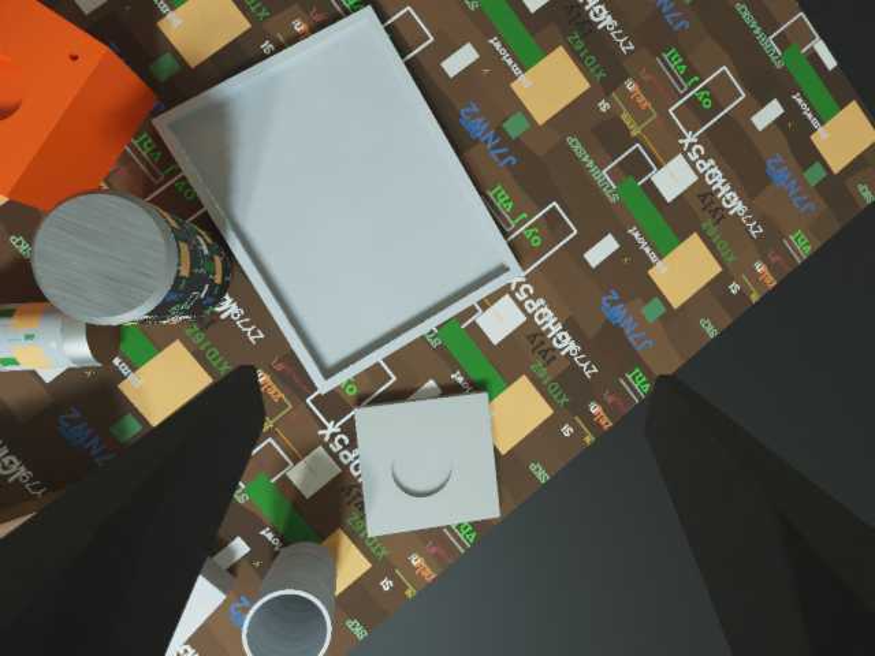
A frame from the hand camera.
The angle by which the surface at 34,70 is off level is 0 degrees.
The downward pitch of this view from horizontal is 83 degrees.
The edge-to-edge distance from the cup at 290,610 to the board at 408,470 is 1.3 inches.
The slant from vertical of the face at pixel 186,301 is 0 degrees.
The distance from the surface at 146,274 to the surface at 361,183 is 6.9 inches.
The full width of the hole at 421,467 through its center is 1.9 inches.
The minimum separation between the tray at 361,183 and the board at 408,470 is 0.9 inches.
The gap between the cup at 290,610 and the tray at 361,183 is 4.6 inches.
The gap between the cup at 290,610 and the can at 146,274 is 7.3 inches.
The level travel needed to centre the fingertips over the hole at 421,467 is 4.0 inches.
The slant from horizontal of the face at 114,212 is 0 degrees.
